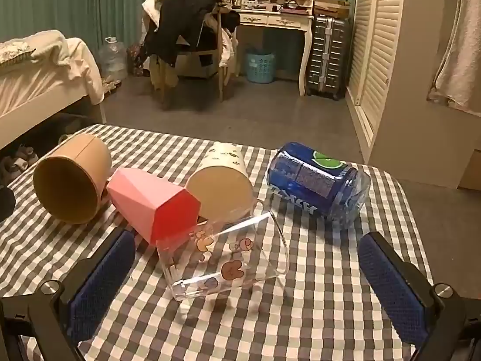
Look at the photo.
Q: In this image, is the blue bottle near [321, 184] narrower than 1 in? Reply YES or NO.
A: NO.
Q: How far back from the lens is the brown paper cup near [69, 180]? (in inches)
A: Roughly 11.7 in.
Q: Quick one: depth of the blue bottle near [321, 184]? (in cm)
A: Roughly 27.4 cm from the viewpoint.
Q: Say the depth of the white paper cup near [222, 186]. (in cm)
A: Its depth is about 27.2 cm.
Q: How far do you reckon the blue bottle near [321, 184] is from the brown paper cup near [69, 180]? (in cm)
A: Around 31.4 cm.
